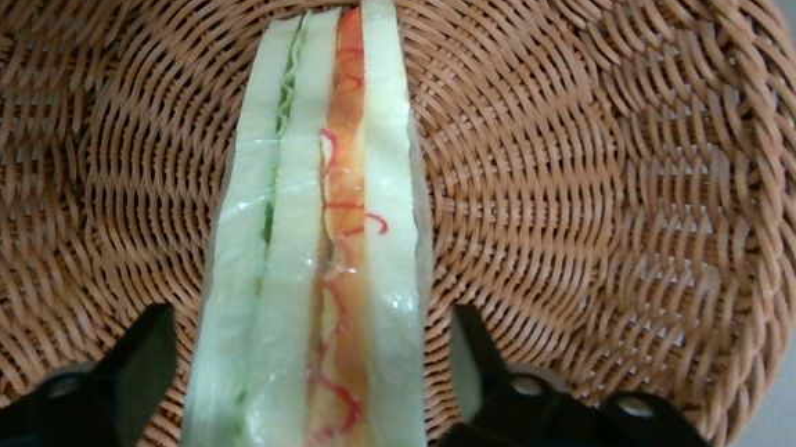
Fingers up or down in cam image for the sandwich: Up
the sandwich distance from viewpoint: 13 cm
